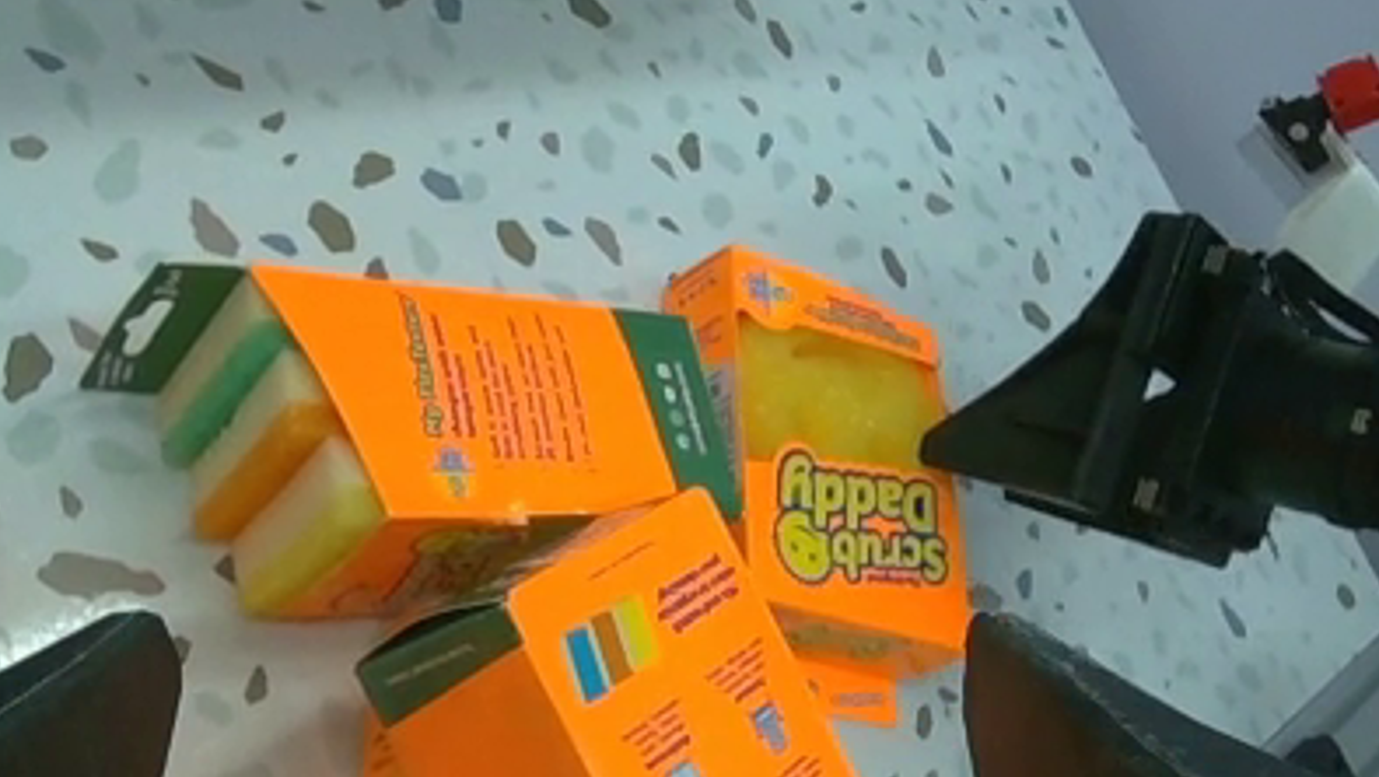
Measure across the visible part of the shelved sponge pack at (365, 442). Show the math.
Physical size ≈ 15.4 cm
Endpoints: (162, 442), (722, 442)
Apparent size = 722 - 162 = 560 px
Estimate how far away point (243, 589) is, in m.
0.361
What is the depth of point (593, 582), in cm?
29.6
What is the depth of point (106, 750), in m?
0.128
